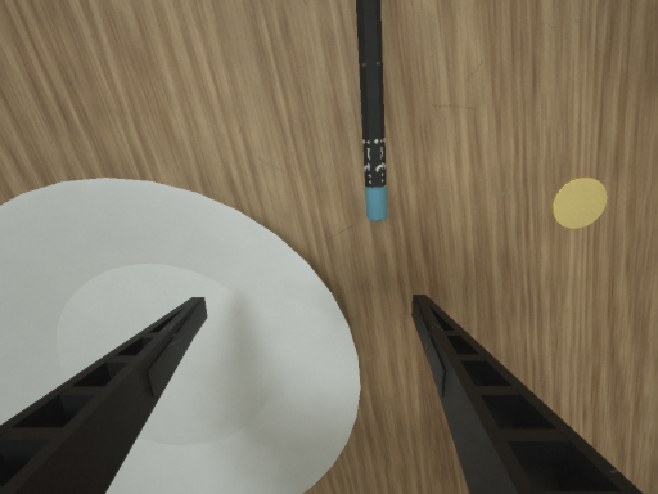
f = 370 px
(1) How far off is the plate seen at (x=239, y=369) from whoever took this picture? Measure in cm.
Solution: 17 centimeters
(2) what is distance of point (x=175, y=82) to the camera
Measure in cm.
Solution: 13 centimeters
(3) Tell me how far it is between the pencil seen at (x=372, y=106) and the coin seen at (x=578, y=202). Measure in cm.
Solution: 9 centimeters
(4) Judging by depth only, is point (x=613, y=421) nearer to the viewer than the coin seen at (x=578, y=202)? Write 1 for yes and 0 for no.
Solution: 0
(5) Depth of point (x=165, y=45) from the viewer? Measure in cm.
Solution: 13 centimeters
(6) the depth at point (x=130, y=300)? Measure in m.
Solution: 0.16 meters
